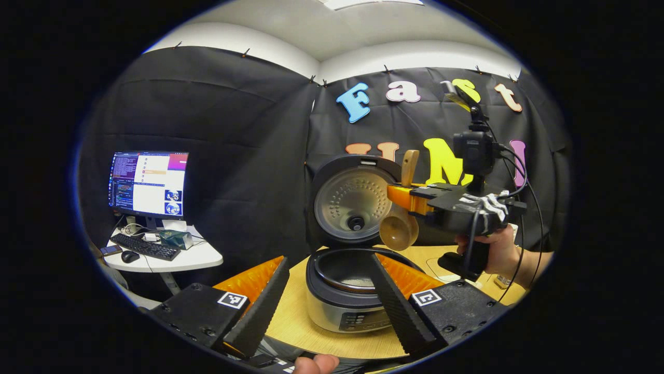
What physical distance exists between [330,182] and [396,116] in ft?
2.558

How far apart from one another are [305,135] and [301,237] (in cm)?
74.3

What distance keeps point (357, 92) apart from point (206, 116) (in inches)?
36.12

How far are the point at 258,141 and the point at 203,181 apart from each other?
370 mm

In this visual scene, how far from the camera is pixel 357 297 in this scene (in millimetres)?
188

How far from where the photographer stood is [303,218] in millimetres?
1006

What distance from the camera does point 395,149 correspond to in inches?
32.33

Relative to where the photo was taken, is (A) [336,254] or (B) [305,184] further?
(B) [305,184]

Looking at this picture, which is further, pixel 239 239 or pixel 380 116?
pixel 380 116

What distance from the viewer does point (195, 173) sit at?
1.810 feet

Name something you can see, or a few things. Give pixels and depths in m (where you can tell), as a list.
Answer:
- open cooker (347, 290): 0.203 m
- spoon (400, 228)
- desk (415, 254): 0.611 m

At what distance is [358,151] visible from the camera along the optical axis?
2.990 feet

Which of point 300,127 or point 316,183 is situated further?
point 300,127

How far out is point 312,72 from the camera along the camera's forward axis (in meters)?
1.389

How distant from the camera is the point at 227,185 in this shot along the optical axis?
2.220ft

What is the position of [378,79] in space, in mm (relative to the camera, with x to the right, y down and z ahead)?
(324, -833, 848)

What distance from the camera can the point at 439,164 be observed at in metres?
0.690

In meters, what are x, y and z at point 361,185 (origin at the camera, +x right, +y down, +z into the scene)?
(0.060, -0.008, 0.319)
